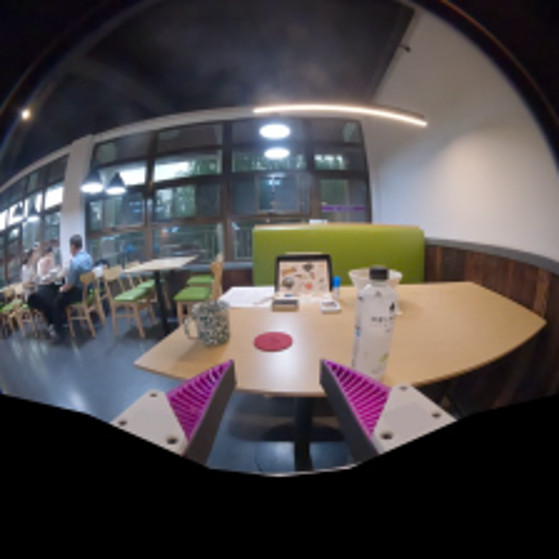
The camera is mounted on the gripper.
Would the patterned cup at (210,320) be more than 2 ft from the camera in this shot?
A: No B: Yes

A

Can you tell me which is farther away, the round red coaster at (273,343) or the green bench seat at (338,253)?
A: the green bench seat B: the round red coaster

A

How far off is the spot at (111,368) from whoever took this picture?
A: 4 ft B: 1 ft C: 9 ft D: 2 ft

A

